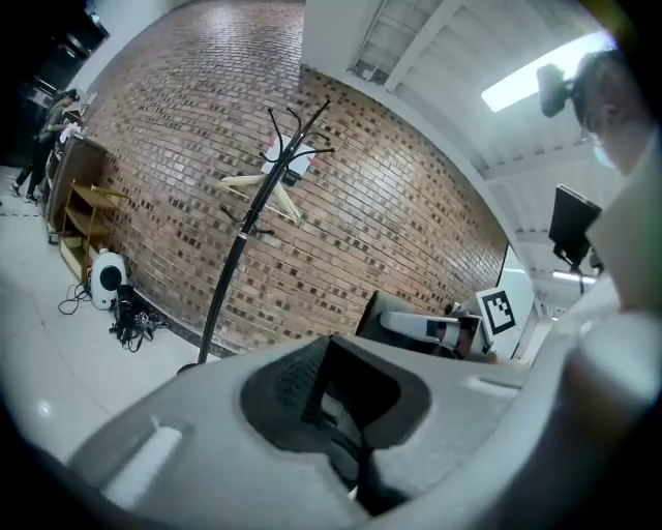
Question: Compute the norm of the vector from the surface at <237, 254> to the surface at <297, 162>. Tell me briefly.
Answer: About 72.4 cm apart.

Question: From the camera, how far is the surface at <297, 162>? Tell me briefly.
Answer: Its depth is about 92.8 cm.

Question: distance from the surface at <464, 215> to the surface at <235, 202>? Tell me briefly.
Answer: About 203.4 cm, straight-line.

